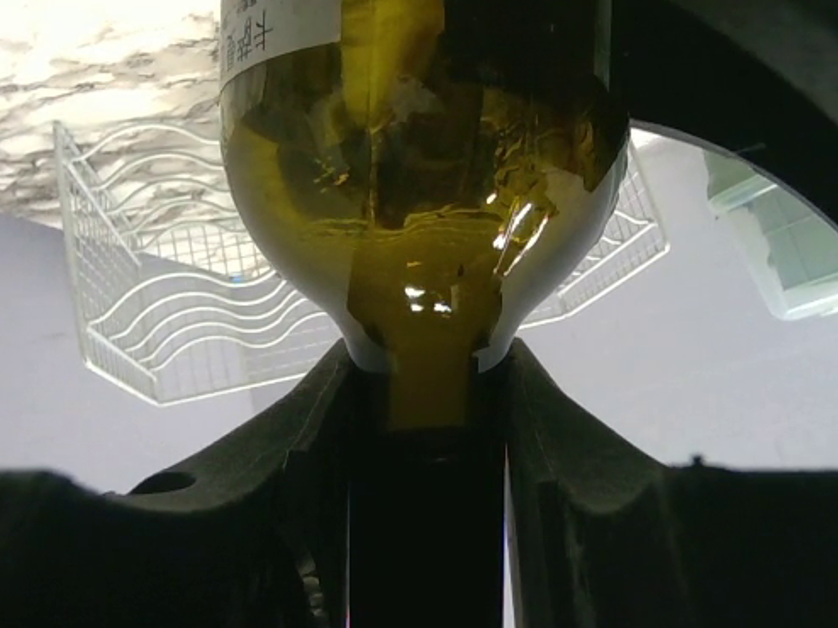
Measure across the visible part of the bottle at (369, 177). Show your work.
Real size ~ 6.5 cm
Edges: (228, 174), (618, 184)
Size in the image = sqrt((618 - 228)**2 + (184 - 174)**2) = 390 px
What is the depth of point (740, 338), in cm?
64.9
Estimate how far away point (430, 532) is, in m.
0.107
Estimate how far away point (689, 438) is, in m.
0.645
